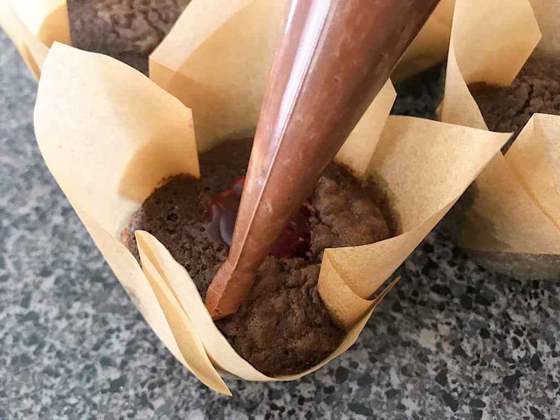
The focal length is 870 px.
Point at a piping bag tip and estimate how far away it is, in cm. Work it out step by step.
Location: (228, 289)
Edges: (211, 318), (240, 270)
Span in pixels = √((240 - 211)² + (318 - 270)²) = 56 px
Actual span ≈ 1.3 cm
Distance = focal length × actual span / span in pixels = 870 × 1.3 / 56 = 20.2 cm
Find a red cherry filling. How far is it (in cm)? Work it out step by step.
Location: (229, 214)
Edges: (201, 203), (308, 241)
Span in pixels = √((308 - 201)² + (241 - 203)²) = 114 px
Actual span ≈ 2.9 cm
Distance = focal length × actual span / span in pixels = 870 × 2.9 / 114 = 22.1 cm
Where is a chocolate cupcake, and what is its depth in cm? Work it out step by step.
Location: (290, 264)
Edges: (164, 184), (344, 331)
Span in pixels = √((344 - 164)² + (331 - 184)²) = 232 px
Actual span ≈ 5.8 cm
Distance = focal length × actual span / span in pixels = 870 × 5.8 / 232 = 21.8 cm
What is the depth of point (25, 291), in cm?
23.1
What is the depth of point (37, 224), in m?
0.242
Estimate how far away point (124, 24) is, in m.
0.240
